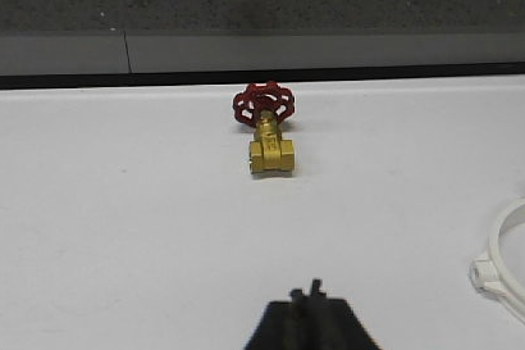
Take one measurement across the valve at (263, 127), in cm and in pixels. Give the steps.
True size ≈ 7.3 cm
Edges: (263, 85), (263, 171)
Size in pixels = 171 - 85 = 86 px
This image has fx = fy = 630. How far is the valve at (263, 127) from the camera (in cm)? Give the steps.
Depth = focal length × true size / size in pixels = 630 × 7.3 / 86 = 53.5 cm
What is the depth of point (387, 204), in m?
0.484
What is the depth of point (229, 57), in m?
0.583
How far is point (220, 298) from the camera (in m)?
0.411
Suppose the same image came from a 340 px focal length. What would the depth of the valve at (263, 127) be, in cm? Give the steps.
Depth = focal length × true size / size in pixels = 340 × 7.3 / 86 = 28.9 cm
